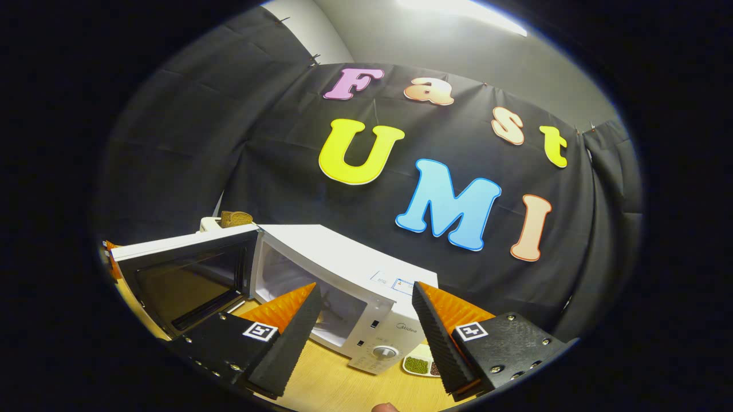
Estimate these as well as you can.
Is the separation between the spot at pixel (359, 294) and the camera under 32 centimeters? Reply YES or NO. YES
Distance of the spot at pixel (430, 233) from the lens (cm)? 62
What is the direct line distance between the spot at pixel (400, 175) and the spot at pixel (517, 203) (cm)? 49
The spot at pixel (388, 86) or the spot at pixel (461, 206): which one is nearer the camera? spot at pixel (461, 206)
Could you check if the spot at pixel (269, 218) is closer to the camera than 59 centimeters? Reply YES or NO. NO
How far away does the spot at pixel (400, 175) sit from the point where this was shot (cm)? 66
Give me the range from the camera to the spot at pixel (517, 203). Report lengths in cm. 53
